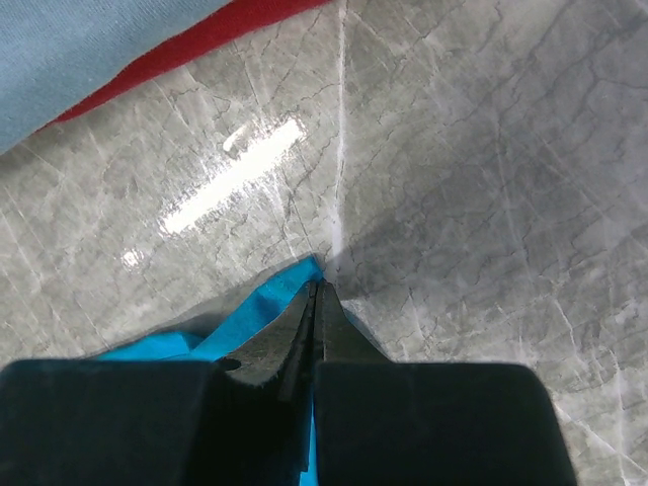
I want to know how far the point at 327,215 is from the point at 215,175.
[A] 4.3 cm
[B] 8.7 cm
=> [A]
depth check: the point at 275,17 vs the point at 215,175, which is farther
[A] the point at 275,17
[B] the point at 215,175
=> [B]
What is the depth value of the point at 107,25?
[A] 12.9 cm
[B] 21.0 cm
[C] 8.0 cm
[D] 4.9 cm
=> [C]
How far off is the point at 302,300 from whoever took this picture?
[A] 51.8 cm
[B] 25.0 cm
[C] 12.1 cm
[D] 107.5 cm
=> [C]
